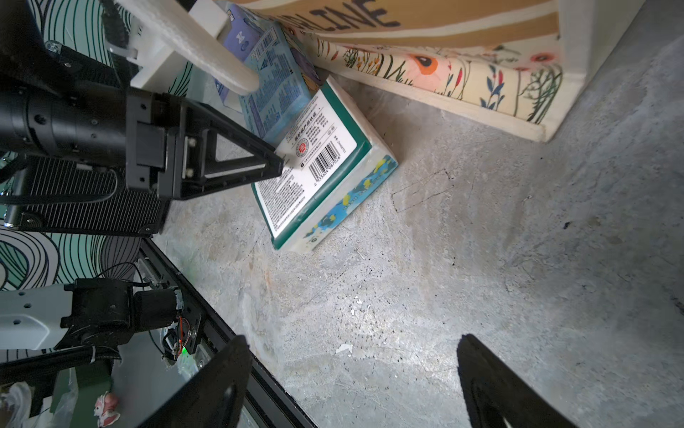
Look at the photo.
tool tip to the light blue pack at (275, 93), distance please
I need it in mm. The gap is 268 mm.
Work out where to send the fingers, relative to themselves, to reach the green tissue pack at (319, 173). I need it in mm. Roughly 28 mm left, 20 mm up and 144 mm forward.
